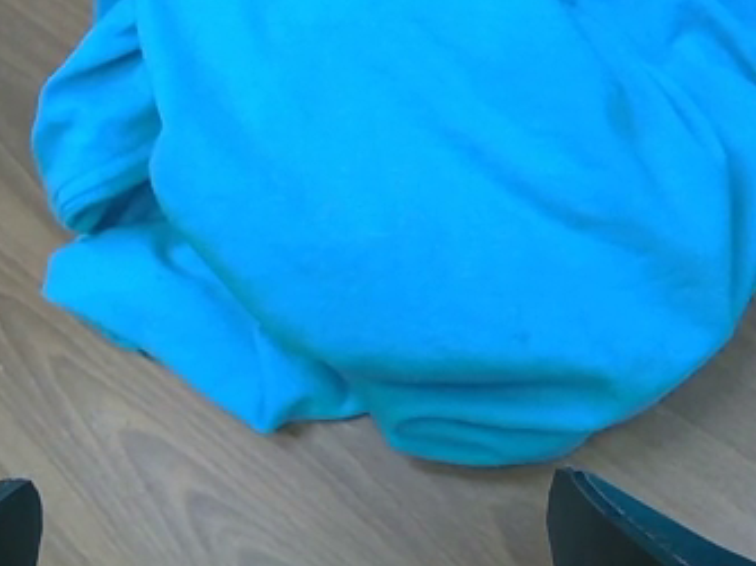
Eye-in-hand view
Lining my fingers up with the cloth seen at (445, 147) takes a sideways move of 1.5 inches right.
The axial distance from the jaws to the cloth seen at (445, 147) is 4.6 inches.
